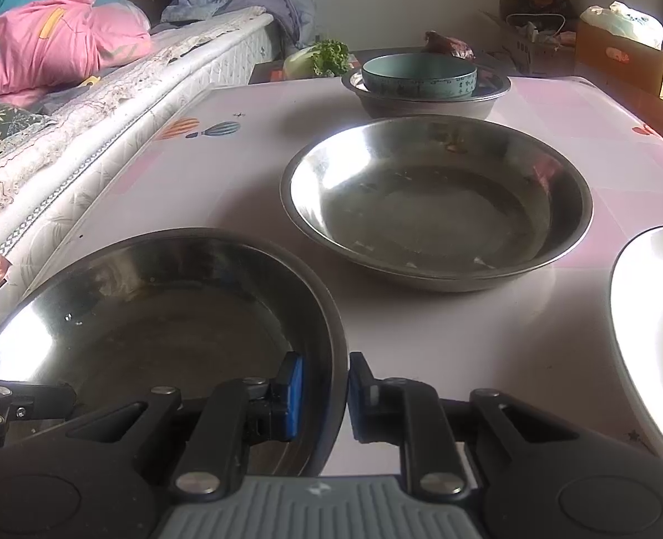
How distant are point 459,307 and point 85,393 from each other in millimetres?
193

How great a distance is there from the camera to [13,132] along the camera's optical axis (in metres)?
0.38

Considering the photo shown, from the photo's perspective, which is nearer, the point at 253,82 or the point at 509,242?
the point at 509,242

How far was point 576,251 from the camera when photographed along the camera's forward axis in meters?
0.23

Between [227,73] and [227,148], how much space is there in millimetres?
761

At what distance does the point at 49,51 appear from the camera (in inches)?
23.63

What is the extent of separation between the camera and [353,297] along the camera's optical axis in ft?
0.73

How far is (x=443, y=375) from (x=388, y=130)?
20.7 centimetres

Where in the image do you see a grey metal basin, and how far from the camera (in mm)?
(424, 109), 325 mm

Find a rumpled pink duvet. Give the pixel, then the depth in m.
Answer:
(31, 54), 0.583 m

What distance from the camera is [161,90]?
0.64 meters

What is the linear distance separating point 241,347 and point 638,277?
0.20m

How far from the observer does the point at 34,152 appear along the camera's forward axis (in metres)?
0.36

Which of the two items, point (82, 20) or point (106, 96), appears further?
point (82, 20)

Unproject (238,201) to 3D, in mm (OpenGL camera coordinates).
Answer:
(-71, 52, -310)

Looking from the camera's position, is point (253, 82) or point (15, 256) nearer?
point (15, 256)

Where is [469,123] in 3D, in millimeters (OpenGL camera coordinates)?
(108, 113, -297)

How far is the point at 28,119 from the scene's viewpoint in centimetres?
39.6

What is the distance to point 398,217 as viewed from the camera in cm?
26.9
